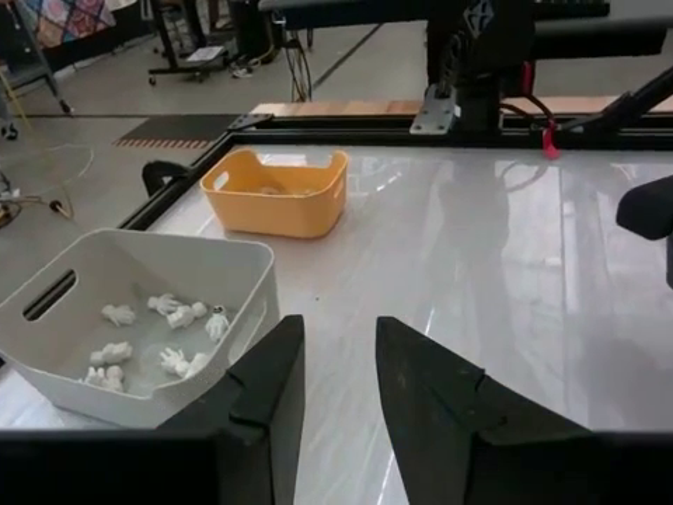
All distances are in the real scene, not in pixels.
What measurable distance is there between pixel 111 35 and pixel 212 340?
20.215 feet

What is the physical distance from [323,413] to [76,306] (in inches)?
9.37

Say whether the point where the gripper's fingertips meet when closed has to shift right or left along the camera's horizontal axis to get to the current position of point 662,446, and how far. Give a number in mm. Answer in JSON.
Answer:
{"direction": "right", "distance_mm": 24}

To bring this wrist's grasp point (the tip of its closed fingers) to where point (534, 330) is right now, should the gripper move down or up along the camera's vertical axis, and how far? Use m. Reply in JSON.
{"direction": "down", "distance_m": 0.039}

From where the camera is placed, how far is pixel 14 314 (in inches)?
12.99

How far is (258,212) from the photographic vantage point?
473mm

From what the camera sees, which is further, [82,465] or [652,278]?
[652,278]

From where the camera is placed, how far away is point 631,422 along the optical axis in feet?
0.954

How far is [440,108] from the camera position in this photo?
25.92 inches

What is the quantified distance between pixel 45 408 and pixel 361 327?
0.262 meters

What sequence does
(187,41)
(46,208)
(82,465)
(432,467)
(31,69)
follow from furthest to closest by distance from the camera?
(187,41), (31,69), (46,208), (432,467), (82,465)

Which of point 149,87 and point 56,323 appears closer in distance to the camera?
point 56,323

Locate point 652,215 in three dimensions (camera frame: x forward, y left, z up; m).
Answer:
(0.300, -0.198, 0.023)

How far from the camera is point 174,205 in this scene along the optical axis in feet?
1.897

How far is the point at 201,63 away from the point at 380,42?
5.330ft

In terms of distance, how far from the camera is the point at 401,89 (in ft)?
10.054

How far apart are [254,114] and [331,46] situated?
3.687 meters

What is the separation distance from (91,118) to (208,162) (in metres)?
3.694

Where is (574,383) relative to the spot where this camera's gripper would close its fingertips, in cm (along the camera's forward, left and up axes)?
(20.7, -15.8, -6.8)

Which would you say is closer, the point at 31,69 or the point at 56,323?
the point at 56,323

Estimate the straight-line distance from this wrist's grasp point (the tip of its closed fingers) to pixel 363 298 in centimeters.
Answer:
29.7

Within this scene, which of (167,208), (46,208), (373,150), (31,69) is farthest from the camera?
(31,69)

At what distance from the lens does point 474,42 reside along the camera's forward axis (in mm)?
519

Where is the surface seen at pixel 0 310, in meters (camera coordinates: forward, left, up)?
(0.319, 0.253, -0.044)

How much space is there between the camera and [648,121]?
0.567m

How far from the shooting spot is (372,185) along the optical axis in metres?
0.557

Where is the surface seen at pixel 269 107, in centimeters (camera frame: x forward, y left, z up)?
(80.6, 12.1, 25.9)
